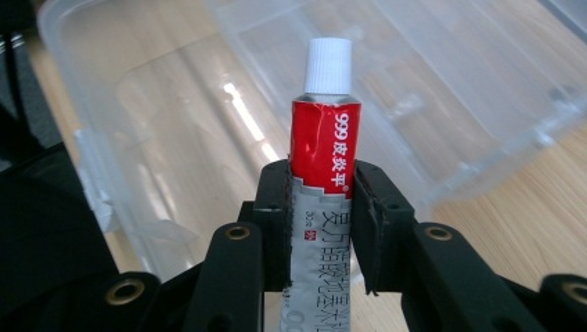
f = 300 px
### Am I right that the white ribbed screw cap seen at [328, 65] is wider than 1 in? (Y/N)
N.

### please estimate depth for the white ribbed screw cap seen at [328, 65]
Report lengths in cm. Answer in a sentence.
In this image, the depth of the white ribbed screw cap seen at [328, 65] is roughly 9.3 cm.

